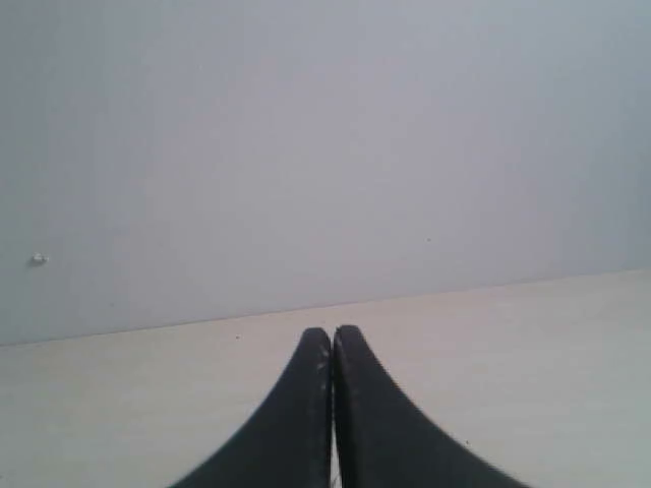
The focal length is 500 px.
What's the z-distance of the surface at (374, 153) from the camera? 64.8 cm
Estimate the depth separation of the surface at (89, 321) relative to the surface at (639, 417). 30.4 cm
Can you measure the surface at (113, 325) to the surface at (331, 161)? 39.7 cm
What's the length of the vector from the surface at (99, 110) to the surface at (89, 321)? 30.4 cm
If you measured straight from the surface at (639, 417) to the surface at (374, 153) with a ruler, what would you get? 39.3 cm
